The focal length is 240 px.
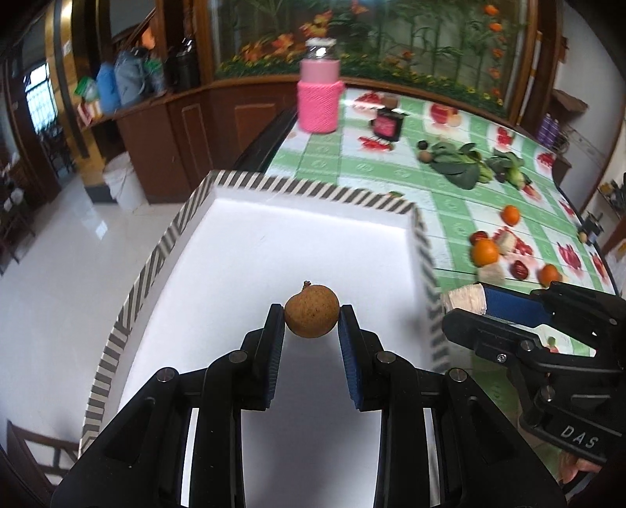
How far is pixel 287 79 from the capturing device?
3.089ft

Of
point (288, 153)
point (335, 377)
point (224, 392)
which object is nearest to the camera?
point (224, 392)

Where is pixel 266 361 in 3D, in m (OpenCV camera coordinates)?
(-0.015, 0.037, 0.077)

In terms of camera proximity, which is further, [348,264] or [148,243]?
[148,243]

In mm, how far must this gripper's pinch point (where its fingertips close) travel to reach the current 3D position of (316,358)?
50

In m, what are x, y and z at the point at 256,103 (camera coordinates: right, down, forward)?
(-0.284, -0.803, 1.067)

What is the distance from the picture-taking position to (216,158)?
1.340 m

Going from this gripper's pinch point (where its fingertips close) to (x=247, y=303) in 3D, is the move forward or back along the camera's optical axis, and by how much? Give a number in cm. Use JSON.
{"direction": "forward", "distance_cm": 5.4}

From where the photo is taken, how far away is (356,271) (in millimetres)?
213

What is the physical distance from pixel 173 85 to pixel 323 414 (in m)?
1.485

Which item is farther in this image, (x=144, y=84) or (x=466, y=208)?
(x=144, y=84)

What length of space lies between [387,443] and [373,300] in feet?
0.505

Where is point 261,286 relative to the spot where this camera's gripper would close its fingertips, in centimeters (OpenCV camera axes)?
(-4.0, -0.9, 6.5)

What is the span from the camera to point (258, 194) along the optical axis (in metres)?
0.249

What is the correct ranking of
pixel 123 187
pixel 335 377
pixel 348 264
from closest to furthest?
pixel 335 377, pixel 348 264, pixel 123 187

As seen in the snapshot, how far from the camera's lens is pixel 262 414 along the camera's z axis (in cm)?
13.2

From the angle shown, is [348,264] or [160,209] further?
[160,209]

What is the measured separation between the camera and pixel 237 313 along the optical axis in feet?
0.583

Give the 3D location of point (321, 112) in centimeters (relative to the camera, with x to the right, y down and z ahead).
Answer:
(2.0, -25.7, 37.8)

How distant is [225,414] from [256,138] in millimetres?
451

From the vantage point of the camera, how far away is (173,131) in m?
1.031

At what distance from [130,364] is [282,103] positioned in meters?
1.281

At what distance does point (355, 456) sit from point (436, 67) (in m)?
1.540

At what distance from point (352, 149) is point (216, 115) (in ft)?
3.708

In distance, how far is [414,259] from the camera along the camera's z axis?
0.213m

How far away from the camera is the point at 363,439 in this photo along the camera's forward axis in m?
0.124

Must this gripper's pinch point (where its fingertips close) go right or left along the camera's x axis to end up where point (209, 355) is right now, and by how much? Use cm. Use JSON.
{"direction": "left", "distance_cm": 7.3}
